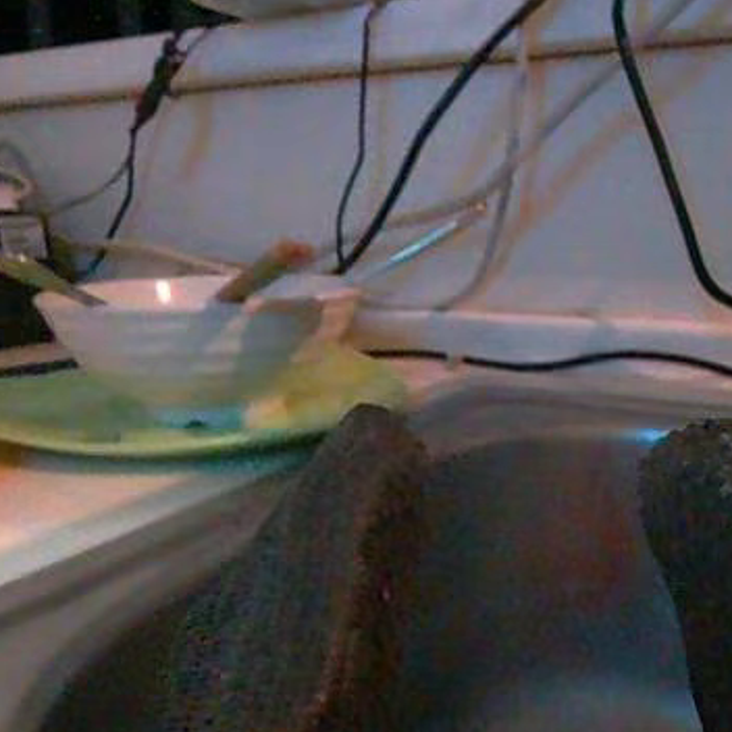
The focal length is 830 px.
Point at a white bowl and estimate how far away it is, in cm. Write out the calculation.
Position in the image: (192, 354)
Edges: (69, 350), (300, 350)
Span in the image = 300 - 69 = 231 px
Real span ≈ 10.3 cm
Depth = focal length * real span / span in the image = 830 * 10.3 / 231 = 37.0 cm
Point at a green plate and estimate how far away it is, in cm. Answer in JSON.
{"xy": [294, 414], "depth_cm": 40.3}
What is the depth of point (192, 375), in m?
0.367
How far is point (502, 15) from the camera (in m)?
0.477
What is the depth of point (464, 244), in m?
0.528
